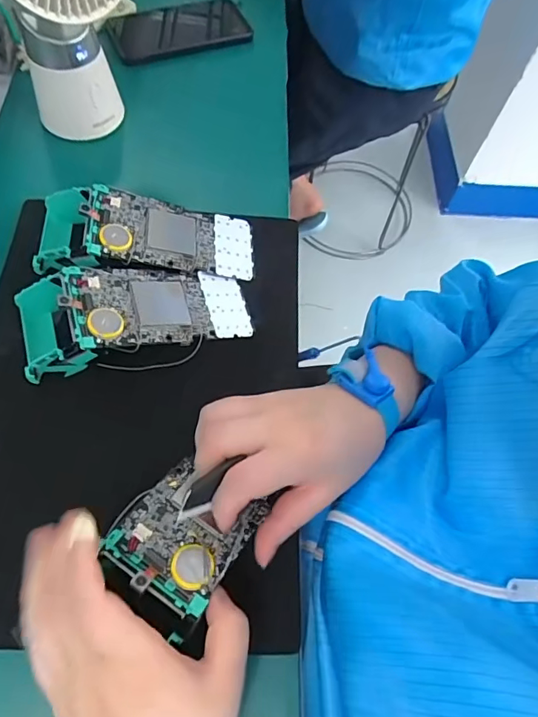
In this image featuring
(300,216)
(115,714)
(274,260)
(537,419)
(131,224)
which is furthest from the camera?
(300,216)

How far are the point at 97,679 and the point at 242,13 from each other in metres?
0.666

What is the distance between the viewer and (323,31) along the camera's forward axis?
0.743 m

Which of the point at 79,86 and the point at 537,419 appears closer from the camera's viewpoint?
the point at 537,419

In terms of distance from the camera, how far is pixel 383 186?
1.355 meters

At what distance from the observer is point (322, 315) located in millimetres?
1260

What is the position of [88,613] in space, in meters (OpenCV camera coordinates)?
(-0.085, 0.120, 0.222)

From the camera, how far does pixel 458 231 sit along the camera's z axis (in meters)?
1.353

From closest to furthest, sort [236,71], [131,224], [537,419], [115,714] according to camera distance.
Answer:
[115,714] → [537,419] → [131,224] → [236,71]

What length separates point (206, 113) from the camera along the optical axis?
2.135 ft

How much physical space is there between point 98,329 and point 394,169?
3.804ft

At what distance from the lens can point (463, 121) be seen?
1080mm

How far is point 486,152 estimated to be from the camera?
1144mm

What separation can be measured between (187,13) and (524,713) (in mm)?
857

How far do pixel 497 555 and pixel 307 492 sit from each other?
108 mm

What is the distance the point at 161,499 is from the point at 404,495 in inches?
6.01

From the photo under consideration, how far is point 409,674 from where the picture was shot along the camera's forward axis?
0.224m

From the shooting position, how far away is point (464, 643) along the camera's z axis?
22.6 centimetres

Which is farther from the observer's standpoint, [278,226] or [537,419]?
[278,226]

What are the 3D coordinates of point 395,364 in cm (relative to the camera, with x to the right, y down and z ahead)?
(9.8, 0.4, 36.3)

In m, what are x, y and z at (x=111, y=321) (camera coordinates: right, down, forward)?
(-0.112, -0.027, 0.336)

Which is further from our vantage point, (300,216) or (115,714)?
(300,216)

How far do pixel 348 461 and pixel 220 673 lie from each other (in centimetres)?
12.8
